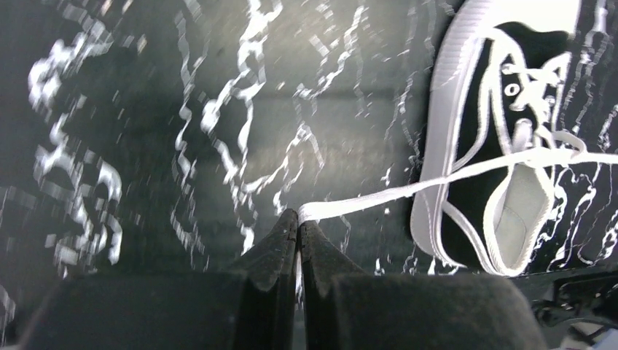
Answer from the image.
I want to know how far the point at (108, 207) is from the camera.
~238 mm
Distance between the point at (17, 165) and the point at (205, 173) please
~125 mm
How distant is the point at (364, 295) from the point at (128, 171)?
~245 mm
distance the point at (108, 207) and the point at (210, 127)
~100 mm
